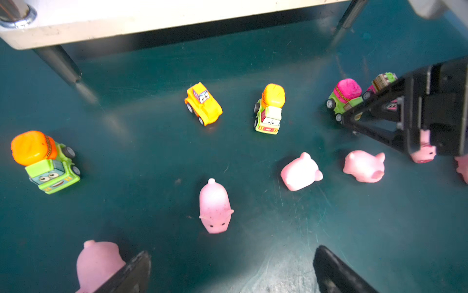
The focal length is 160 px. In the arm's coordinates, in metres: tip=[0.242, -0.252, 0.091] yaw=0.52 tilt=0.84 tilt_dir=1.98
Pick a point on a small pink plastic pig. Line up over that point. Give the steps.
Small pink plastic pig: pixel (217, 212)
Spot straight below the gripper: (219, 244)
Offset right in the image ≈ -0.005 m
Offset up in the image ≈ 0.028 m
Image right, in the arm's axes = (cos(yaw), sin(yaw)) = (cos(0.52), sin(0.52)) = (0.868, 0.497)
Image up, in the arm's axes = (-sin(yaw), cos(yaw)) = (-0.497, 0.868)
Move = offset right * image right + offset up * image up = -0.005 * (0.868, 0.497) + 0.028 * (-0.497, 0.868) = (-0.018, 0.022) m
Goal = tip + move = (0.242, -0.252) + (-0.018, 0.022) = (0.224, -0.230) m
Length of the move = sqrt((-0.018)^2 + 0.022^2) = 0.028 m
Lined up before moving (within 0.02 m)? 0.028 >= 0.02, so no
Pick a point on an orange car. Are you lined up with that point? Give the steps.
Orange car: pixel (202, 104)
Spot straight below the gripper: (219, 244)
Offset right in the image ≈ -0.025 m
Offset up in the image ≈ 0.141 m
Image right, in the arm's axes = (cos(yaw), sin(yaw)) = (cos(0.52), sin(0.52)) = (0.868, 0.497)
Image up, in the arm's axes = (-sin(yaw), cos(yaw)) = (-0.497, 0.868)
Move = offset right * image right + offset up * image up = -0.025 * (0.868, 0.497) + 0.141 * (-0.497, 0.868) = (-0.092, 0.110) m
Goal = tip + move = (0.242, -0.252) + (-0.092, 0.110) = (0.150, -0.142) m
Length of the move = sqrt((-0.092)^2 + 0.110^2) = 0.143 m
Lined up (within 0.02 m)? 0.143 >= 0.02, so no
